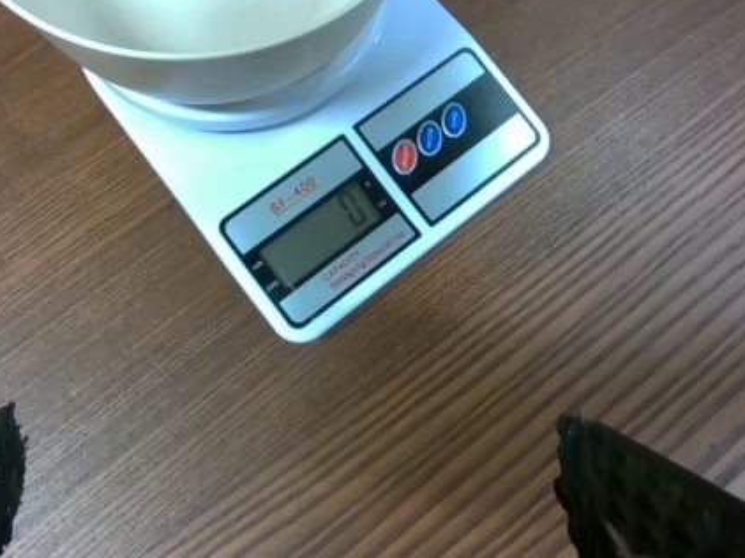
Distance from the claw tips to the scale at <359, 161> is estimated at 0.170m.
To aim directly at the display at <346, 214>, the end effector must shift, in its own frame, down.
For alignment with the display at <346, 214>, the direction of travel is right.
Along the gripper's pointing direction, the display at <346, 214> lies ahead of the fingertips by 0.154m.
